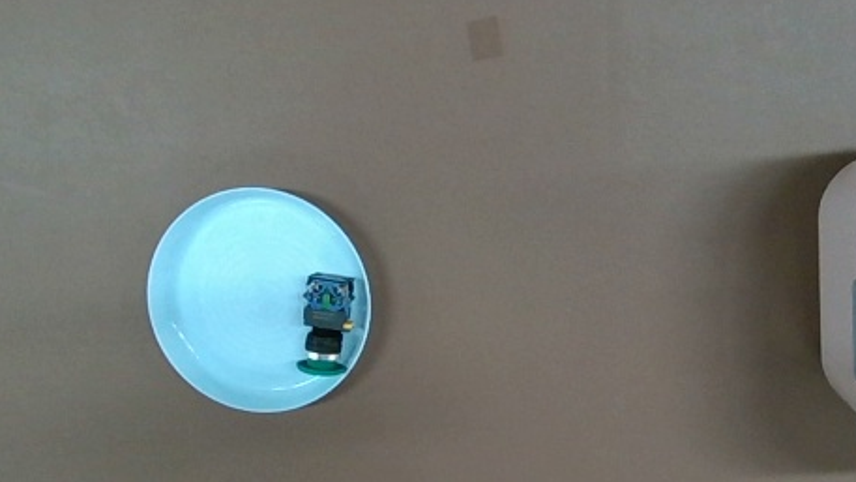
(1) Judging by the image, how wide do you think the plate at (x=235, y=259) is? (in centimetres) Tell me briefly.
Solution: Looks like 18.2cm.
(2) Along the viewing direction, how far away is the plate at (x=235, y=259)? (in centimetres) Tell me briefly.
Solution: About 59.4cm from the camera.
